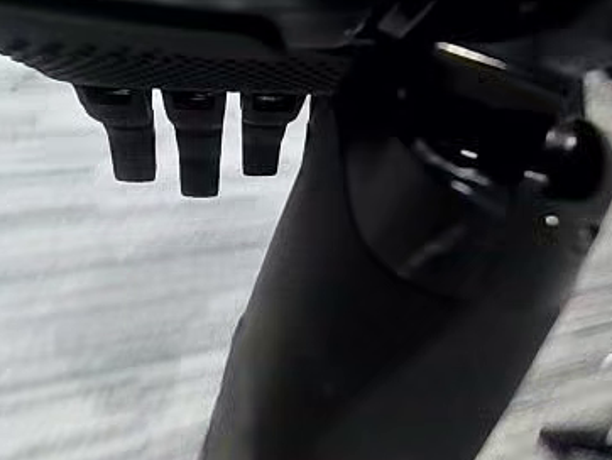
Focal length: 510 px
The depth of pixel 577,256 is 3 inches.
The distance from the camera to pixel 523,281 comes out to 3 inches.
In this image, the depth of pixel 535,290 is roughly 3 inches.
As far as I can tell, pixel 536,308 is 3 inches from the camera.
Pixel 298,205 has a depth from the camera of 3 inches.
From where the picture was taken, pixel 328,224 is about 3 inches away.
